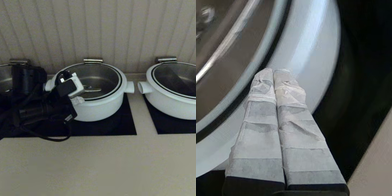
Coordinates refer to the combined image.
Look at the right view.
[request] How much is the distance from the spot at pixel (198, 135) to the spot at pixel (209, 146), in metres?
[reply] 0.015 m
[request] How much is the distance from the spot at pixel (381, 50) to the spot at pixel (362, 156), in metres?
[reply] 0.116 m
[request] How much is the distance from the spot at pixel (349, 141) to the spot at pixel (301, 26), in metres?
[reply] 0.142 m
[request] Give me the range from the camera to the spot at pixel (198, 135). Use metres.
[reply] 0.170 m
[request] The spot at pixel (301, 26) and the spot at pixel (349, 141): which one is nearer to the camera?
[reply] the spot at pixel (301, 26)
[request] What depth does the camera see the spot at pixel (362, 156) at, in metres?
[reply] 0.248 m
